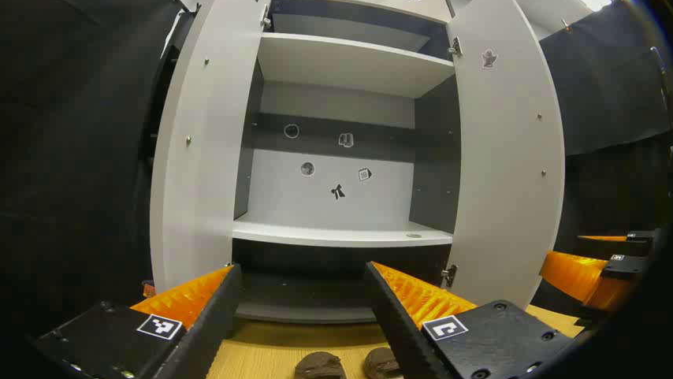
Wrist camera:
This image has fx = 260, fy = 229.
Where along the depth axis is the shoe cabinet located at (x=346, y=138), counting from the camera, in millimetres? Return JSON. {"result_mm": 700}
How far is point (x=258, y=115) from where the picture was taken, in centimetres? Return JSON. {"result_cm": 65.9}
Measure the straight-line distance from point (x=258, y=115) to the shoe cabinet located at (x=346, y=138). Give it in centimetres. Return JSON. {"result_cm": 26.2}
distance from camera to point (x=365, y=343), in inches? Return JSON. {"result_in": 19.0}
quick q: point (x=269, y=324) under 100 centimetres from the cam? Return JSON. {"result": true}
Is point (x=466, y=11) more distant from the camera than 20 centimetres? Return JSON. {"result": true}
